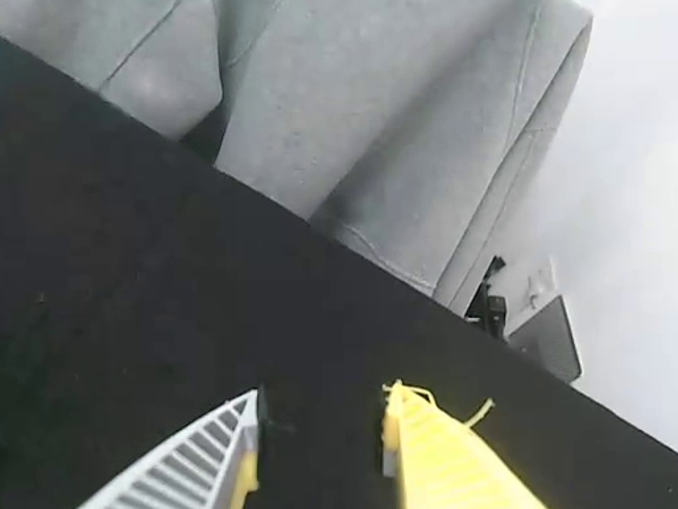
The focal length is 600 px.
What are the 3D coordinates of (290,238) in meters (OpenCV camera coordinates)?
(-0.037, -0.013, 0.457)

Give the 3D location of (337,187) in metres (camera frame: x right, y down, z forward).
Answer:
(-0.002, -0.080, 0.717)

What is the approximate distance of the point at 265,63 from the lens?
59.6 cm

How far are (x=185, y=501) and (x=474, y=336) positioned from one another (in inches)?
16.83

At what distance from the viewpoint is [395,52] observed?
1.895 feet

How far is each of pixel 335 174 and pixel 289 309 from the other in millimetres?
287

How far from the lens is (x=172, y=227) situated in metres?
0.402

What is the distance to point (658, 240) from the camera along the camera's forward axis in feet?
4.270

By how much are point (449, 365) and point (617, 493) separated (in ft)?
0.536

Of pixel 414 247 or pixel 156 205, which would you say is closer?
pixel 156 205

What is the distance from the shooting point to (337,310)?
427 mm

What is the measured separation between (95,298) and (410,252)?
416 mm

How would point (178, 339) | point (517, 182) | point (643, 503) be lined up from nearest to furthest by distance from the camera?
point (178, 339)
point (643, 503)
point (517, 182)

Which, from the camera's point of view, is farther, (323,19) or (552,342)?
(552,342)

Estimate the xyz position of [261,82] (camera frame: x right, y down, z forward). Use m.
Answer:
(-0.078, -0.175, 0.603)

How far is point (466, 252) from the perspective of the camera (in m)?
0.699

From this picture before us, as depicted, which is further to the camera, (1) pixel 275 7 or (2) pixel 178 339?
(1) pixel 275 7

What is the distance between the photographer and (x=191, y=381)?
0.330 metres

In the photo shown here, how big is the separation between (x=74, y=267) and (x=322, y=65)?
0.341m

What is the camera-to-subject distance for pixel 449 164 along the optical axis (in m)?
0.644

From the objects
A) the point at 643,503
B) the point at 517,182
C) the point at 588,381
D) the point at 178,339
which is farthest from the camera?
the point at 588,381

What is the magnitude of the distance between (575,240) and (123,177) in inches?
54.75

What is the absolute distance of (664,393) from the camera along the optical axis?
1.068 metres
